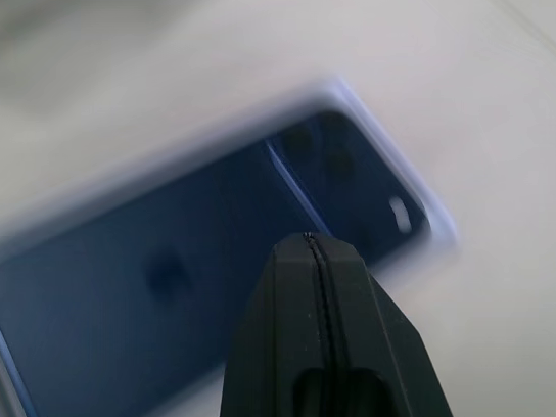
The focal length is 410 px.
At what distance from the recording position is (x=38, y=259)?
0.421 feet

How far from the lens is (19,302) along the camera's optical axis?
120 mm

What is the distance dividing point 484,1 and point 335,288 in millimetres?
245

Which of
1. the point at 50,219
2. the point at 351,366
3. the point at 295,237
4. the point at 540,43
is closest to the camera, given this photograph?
the point at 351,366

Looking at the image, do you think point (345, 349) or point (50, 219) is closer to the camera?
point (345, 349)

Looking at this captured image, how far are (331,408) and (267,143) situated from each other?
0.412 ft

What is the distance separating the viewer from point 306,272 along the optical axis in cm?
7.2

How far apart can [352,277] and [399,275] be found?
9.0cm

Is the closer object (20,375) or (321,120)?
(20,375)

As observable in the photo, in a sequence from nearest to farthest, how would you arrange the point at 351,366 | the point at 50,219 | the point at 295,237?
the point at 351,366, the point at 295,237, the point at 50,219

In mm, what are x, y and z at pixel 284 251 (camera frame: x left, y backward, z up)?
(-1, -79, -9)

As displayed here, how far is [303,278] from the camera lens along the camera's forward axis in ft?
0.232

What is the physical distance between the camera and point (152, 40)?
0.637 ft

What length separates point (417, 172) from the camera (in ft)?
0.571

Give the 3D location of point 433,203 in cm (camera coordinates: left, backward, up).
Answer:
(-6.5, -16.9, 0.2)

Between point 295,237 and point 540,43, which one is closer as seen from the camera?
point 295,237

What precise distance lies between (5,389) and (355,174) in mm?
140

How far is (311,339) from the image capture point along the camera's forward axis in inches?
2.37

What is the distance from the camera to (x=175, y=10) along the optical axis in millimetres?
204

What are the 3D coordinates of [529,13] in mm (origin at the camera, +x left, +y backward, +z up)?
(-148, -240, 115)

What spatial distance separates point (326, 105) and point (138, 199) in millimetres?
92

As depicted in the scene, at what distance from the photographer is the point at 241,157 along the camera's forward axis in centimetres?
16.6

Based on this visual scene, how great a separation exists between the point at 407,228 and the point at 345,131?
50 mm
